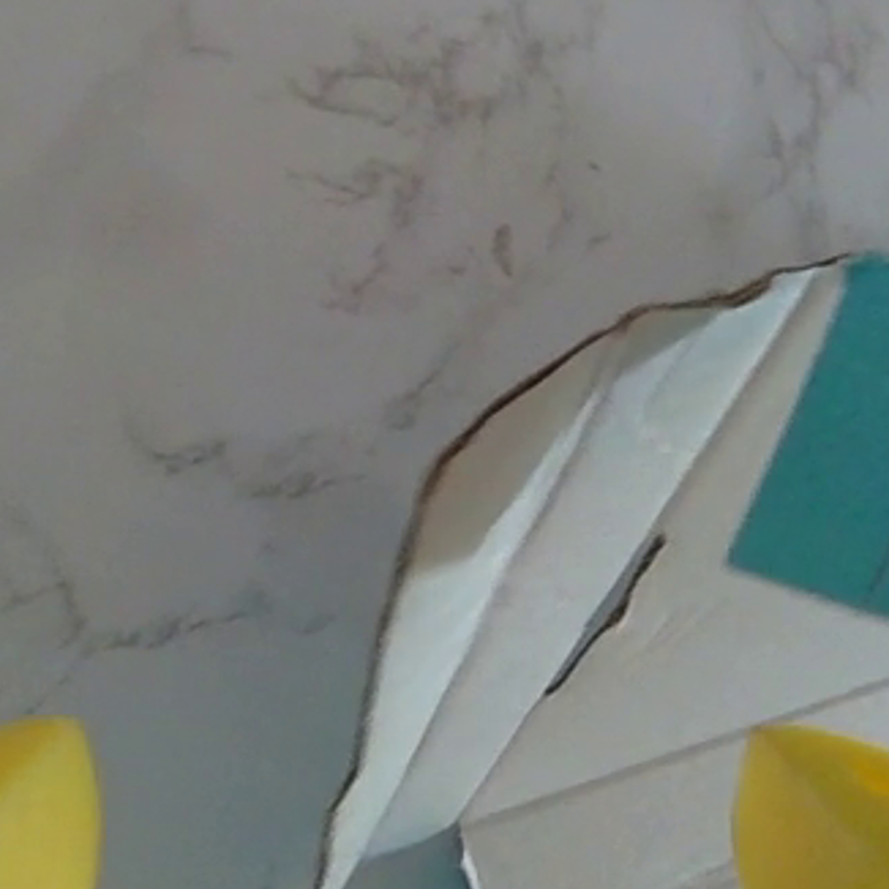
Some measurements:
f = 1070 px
[request] Is the paper box at pixel (827, 494) left or right of the robot hand?
[reply] right
[request] To line the tool tip up with the paper box at pixel (827, 494), do you move up or down in the image?
[reply] up
